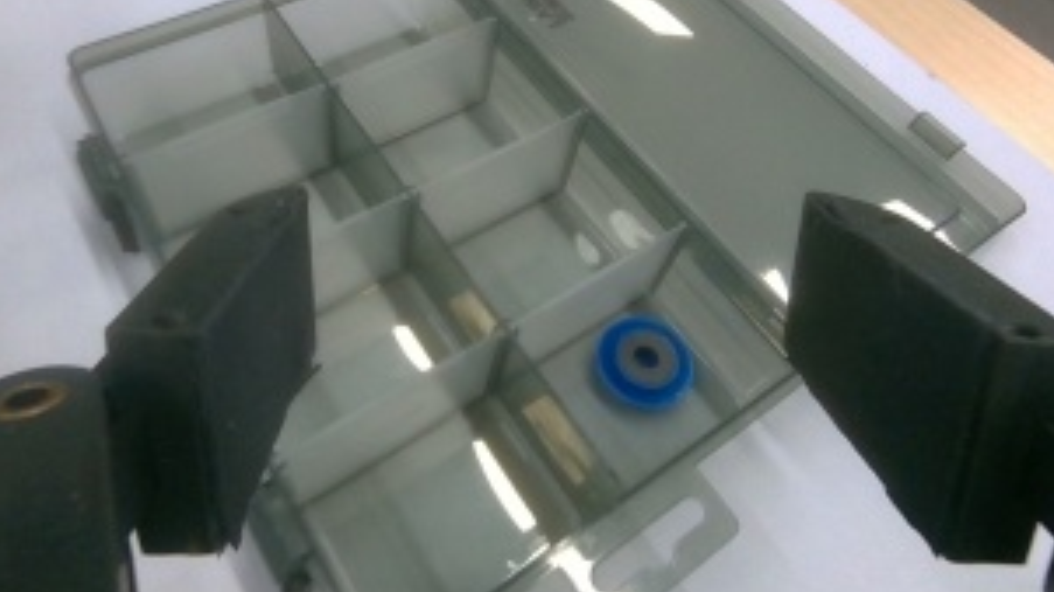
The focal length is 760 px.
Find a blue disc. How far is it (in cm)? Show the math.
Pixel: (646, 366)
Endpoints: (597, 362), (691, 362)
Size in the image = 691 - 597 = 94 px
Actual size ≈ 2.8 cm
Distance = focal length · actual size / size in the image = 760 · 2.8 / 94 = 22.6 cm
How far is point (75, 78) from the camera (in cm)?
22.6
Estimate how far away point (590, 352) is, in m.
0.235
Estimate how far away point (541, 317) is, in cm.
20.1
